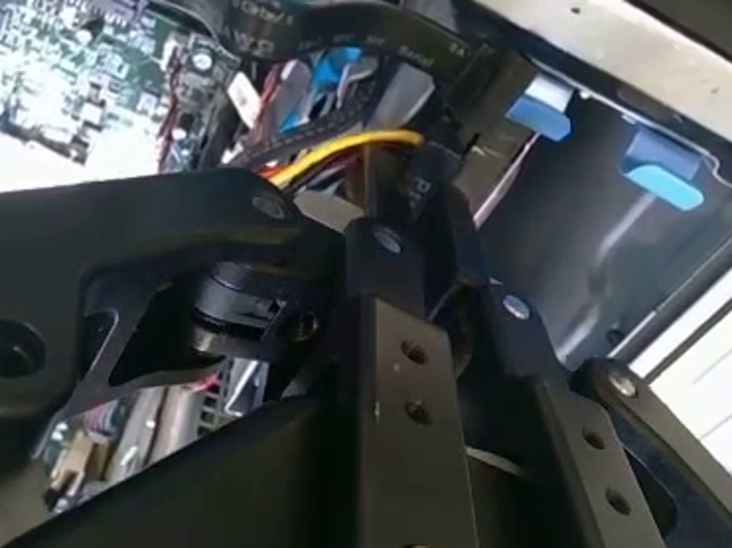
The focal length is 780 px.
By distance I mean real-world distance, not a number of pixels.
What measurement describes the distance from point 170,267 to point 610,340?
119 millimetres

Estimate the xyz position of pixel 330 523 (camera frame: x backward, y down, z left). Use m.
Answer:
(-0.073, 0.023, 0.003)

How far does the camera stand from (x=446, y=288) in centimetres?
12.2

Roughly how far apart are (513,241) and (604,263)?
44mm

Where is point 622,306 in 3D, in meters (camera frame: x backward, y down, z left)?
(-0.186, 0.008, -0.061)

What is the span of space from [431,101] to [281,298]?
48mm

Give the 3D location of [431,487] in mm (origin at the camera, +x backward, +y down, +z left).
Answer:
(-76, 20, -6)

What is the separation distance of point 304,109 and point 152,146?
112 mm

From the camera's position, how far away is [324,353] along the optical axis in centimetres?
9.9

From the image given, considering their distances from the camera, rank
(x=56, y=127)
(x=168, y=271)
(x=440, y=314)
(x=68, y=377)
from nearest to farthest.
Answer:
1. (x=68, y=377)
2. (x=168, y=271)
3. (x=440, y=314)
4. (x=56, y=127)

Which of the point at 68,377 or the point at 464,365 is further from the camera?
the point at 464,365

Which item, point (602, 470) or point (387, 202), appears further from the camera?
point (387, 202)

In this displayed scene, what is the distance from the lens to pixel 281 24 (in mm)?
86

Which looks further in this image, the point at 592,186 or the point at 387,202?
the point at 592,186

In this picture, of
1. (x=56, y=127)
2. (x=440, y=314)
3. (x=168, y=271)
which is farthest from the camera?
(x=56, y=127)

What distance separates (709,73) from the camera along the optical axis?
0.121 metres

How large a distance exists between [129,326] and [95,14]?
204 millimetres

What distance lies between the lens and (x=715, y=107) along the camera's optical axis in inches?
4.92

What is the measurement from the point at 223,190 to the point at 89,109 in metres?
0.207

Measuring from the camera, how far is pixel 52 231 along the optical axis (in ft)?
0.283

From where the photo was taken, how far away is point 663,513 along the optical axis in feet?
0.334

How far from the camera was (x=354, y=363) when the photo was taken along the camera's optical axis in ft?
0.293

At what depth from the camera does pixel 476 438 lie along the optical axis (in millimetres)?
104
